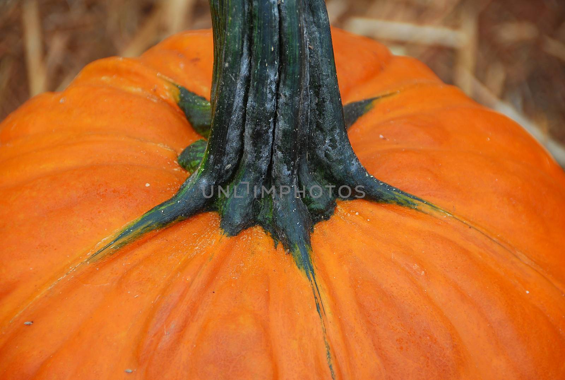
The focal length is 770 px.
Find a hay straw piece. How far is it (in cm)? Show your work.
Position in the image: (405, 31)
Edges: (346, 23), (464, 39)
Span in the image = √((464 − 346)² + (39 − 23)²) = 119 px
Actual span ≈ 7.5 cm
Distance = focal length × actual span ÷ span in the image = 770 × 7.5 ÷ 119 = 48.5 cm
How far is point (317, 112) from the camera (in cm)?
23.4
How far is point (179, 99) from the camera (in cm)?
27.2
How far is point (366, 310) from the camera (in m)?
0.224
